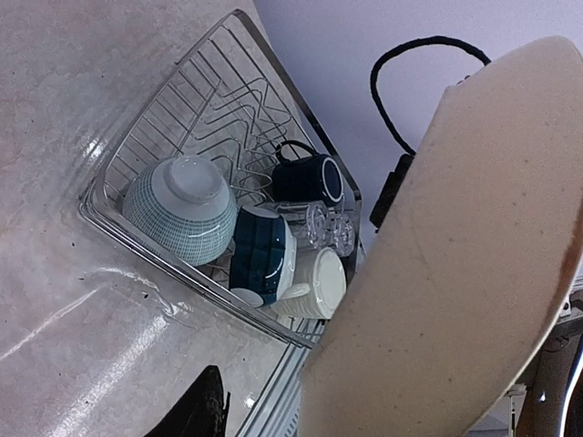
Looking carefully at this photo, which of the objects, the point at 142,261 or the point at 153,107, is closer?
the point at 142,261

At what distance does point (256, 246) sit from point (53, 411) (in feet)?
0.83

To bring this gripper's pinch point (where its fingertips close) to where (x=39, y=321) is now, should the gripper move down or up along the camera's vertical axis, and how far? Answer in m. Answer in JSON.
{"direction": "down", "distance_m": 0.037}

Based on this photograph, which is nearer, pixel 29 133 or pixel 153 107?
pixel 29 133

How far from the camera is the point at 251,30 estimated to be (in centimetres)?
36.4

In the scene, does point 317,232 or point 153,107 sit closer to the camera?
point 153,107

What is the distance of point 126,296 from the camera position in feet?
0.95

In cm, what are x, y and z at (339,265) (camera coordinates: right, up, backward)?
(6.8, -6.7, -46.2)

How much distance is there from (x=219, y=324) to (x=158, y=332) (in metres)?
0.10

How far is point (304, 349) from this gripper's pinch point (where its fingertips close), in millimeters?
500

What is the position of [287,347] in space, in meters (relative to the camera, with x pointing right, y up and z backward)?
(-0.008, -0.216, -0.514)

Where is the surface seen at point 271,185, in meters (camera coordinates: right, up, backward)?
(-0.033, 0.055, -0.516)

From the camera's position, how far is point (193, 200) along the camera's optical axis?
0.819ft

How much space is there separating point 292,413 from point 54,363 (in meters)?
0.41

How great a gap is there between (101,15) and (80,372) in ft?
1.27

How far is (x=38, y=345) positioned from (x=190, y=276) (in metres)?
0.16

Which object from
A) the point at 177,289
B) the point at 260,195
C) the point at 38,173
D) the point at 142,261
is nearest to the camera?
the point at 38,173

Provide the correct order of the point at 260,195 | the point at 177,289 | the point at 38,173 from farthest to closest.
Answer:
the point at 260,195 → the point at 177,289 → the point at 38,173

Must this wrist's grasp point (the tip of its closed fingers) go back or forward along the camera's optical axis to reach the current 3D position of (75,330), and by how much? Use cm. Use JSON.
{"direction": "forward", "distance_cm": 14.0}

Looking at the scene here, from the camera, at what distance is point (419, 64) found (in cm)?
58.7

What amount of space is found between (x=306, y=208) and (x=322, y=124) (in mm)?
386

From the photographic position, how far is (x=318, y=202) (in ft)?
1.41

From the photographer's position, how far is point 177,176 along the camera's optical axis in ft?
0.81

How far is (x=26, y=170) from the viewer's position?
0.702 ft

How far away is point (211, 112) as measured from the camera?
438mm

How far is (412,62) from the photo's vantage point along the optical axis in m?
0.59

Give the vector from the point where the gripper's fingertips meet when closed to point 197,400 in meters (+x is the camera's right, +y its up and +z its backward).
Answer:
(-0.026, 0.004, 0.023)
